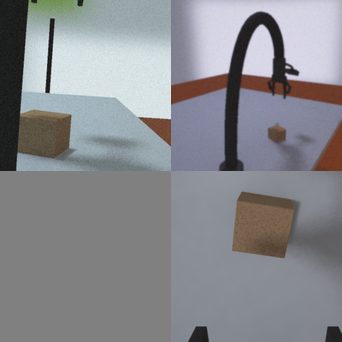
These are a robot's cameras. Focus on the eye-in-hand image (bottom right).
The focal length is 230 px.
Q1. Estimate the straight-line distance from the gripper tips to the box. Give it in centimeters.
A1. 15.9

